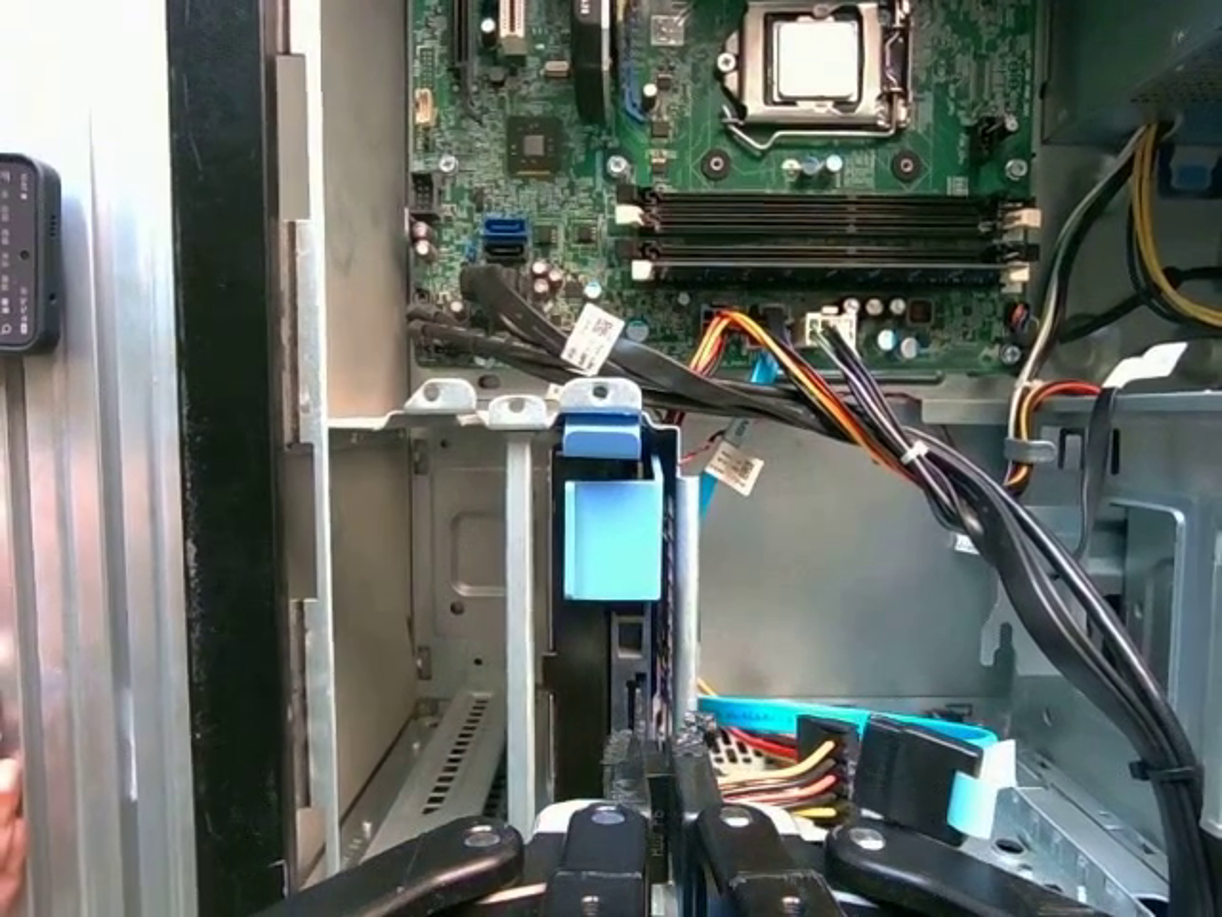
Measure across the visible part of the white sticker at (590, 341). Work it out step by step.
Actual size: about 2.0 cm
Opposite edges: (578, 367), (606, 312)
Size in the image = sqrt((606 - 578)^2 + (367 - 312)^2) = 62 px
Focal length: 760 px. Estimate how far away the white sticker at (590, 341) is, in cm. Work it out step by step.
Depth = focal length * actual size / size in the image = 760 * 2.0 / 62 = 24.5 cm
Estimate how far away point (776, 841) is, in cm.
10.2
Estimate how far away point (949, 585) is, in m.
0.328
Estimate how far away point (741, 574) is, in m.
0.328
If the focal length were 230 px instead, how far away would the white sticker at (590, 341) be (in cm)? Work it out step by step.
Depth = focal length * actual size / size in the image = 230 * 2.0 / 62 = 7.4 cm
